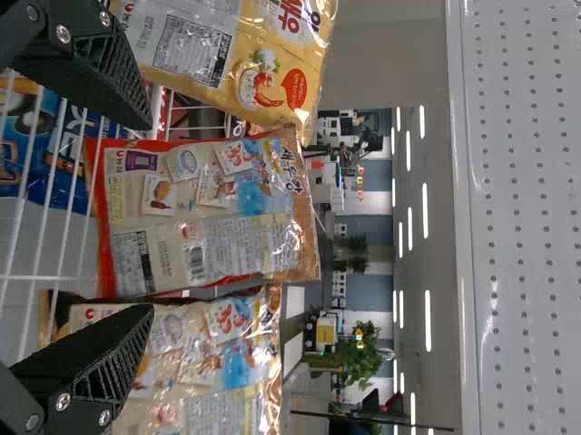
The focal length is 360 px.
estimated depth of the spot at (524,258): 336 mm.
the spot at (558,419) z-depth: 307 mm.
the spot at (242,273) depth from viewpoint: 347 mm.
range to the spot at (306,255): 363 mm.
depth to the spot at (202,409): 308 mm.
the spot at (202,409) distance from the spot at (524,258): 325 mm.
